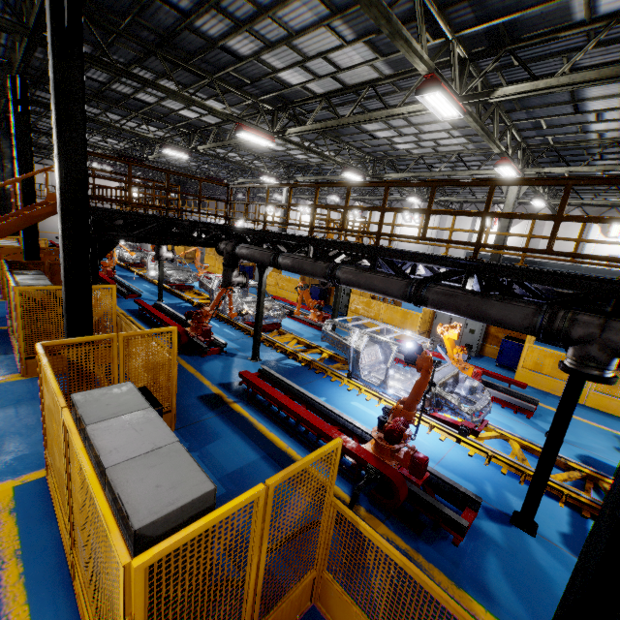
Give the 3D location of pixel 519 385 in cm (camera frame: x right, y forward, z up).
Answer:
(658, 972, -235)

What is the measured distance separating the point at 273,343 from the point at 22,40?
37.4ft

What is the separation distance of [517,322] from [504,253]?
15.8ft

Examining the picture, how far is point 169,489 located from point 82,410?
59.9 inches

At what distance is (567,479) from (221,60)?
1429 centimetres

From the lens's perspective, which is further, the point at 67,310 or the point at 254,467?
the point at 67,310

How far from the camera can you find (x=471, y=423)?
741cm

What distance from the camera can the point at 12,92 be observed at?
10.2 meters

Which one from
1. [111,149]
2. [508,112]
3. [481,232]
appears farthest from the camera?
[111,149]

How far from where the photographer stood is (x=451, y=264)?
568 cm

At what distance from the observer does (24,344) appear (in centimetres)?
737

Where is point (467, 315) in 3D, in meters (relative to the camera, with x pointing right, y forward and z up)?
(2.57, 5.07, -0.09)

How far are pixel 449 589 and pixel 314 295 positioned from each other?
16.3m

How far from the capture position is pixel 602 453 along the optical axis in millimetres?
7629

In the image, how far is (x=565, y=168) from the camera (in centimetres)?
1242

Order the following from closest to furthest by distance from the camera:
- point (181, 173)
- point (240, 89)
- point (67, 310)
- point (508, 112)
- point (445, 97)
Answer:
point (67, 310) → point (445, 97) → point (181, 173) → point (508, 112) → point (240, 89)

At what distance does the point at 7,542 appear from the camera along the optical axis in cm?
392

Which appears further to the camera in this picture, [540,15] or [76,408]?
[540,15]

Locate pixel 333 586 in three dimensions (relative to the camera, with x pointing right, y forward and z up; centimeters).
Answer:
(26, 346, -309)

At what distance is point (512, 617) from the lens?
385cm

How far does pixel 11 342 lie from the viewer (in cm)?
923

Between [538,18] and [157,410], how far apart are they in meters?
10.6
